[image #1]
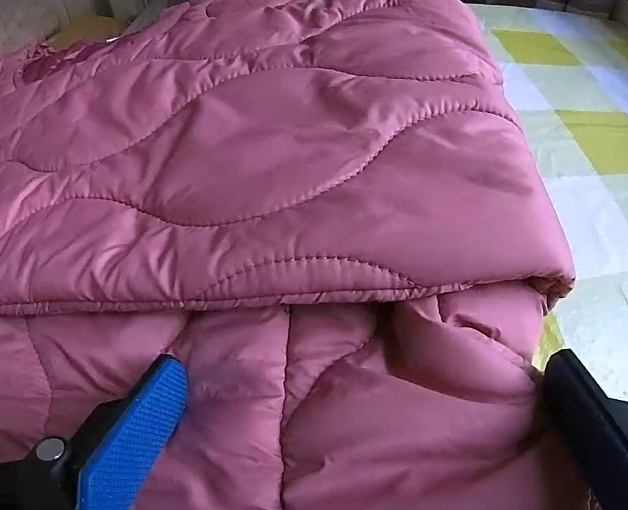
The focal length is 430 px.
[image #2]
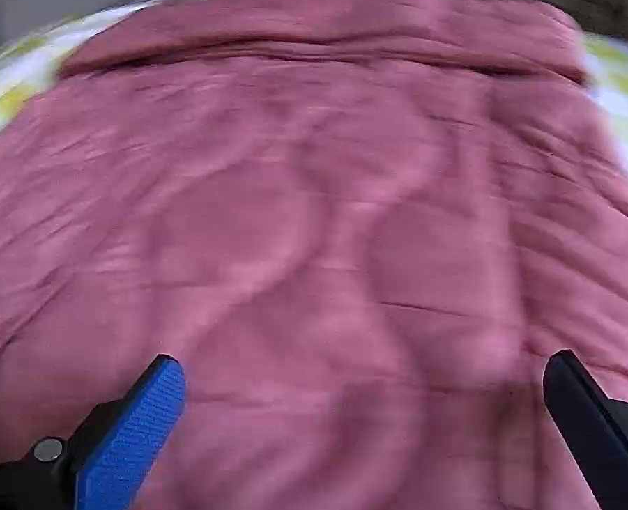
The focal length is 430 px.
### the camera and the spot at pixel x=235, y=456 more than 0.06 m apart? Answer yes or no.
yes

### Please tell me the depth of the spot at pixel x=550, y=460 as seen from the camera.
around 0.100 m

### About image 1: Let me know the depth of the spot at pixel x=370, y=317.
around 0.135 m

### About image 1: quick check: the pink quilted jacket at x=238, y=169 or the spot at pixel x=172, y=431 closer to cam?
the spot at pixel x=172, y=431

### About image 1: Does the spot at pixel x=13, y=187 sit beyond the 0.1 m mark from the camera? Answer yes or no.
yes

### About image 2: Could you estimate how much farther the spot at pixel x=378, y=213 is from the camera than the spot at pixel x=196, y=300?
around 0.025 m

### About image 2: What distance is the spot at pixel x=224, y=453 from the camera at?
around 0.114 m

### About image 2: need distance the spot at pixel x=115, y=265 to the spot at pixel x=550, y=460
around 0.178 m

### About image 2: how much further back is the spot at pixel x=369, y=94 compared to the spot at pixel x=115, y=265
around 0.097 m

